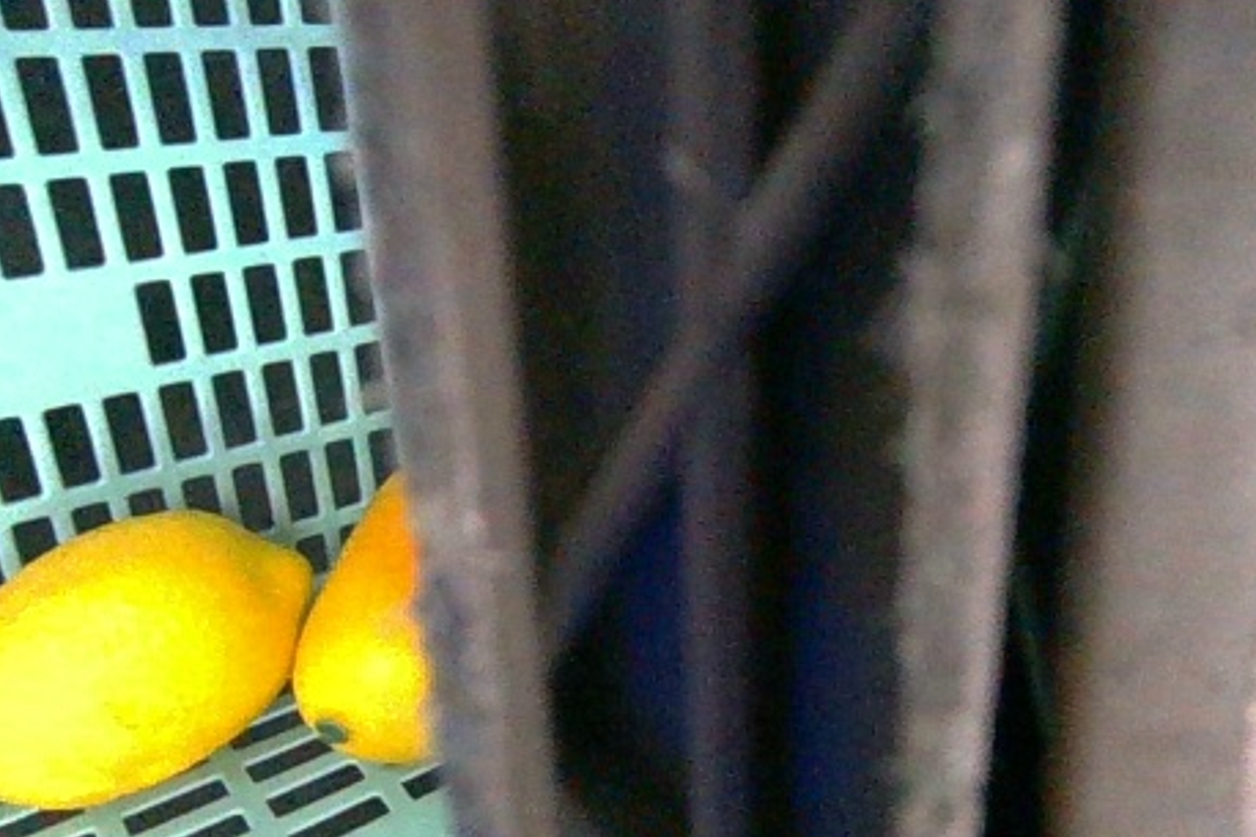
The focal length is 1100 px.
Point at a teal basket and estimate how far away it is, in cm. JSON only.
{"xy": [122, 319], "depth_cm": 27.1}
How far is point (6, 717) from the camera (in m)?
0.238
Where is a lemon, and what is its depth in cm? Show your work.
Pixel: (141, 643)
Edge pixels: (54, 549), (166, 775)
Apparent size = sqrt((166 - 54)**2 + (775 - 549)**2) = 252 px
Physical size ~ 5.9 cm
Depth = focal length * physical size / apparent size = 1100 * 5.9 / 252 = 25.8 cm
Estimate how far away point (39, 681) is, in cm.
23.9
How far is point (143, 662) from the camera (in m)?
0.247
